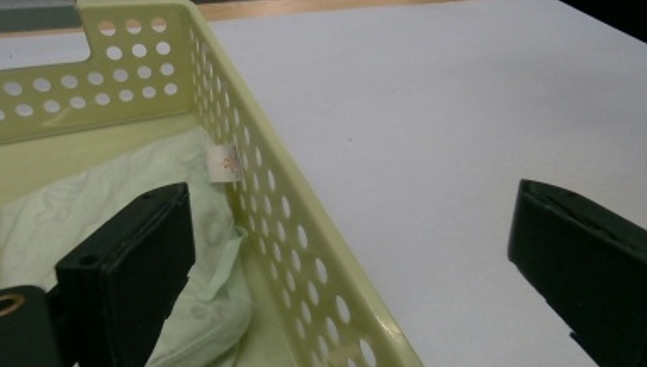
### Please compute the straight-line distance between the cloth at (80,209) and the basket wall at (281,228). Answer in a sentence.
Measured in 3D, the distance from the cloth at (80,209) to the basket wall at (281,228) is 10.5 cm.

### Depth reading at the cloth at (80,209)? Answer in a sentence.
In this image, the depth of the cloth at (80,209) is roughly 17.8 cm.

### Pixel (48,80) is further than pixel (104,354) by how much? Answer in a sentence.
The distance from the camera to pixel (48,80) minus the distance to pixel (104,354) comes out to 16.0 cm.

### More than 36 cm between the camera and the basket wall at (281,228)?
no

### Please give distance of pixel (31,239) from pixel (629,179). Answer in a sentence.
distance from pixel (31,239) to pixel (629,179) is roughly 40.4 cm

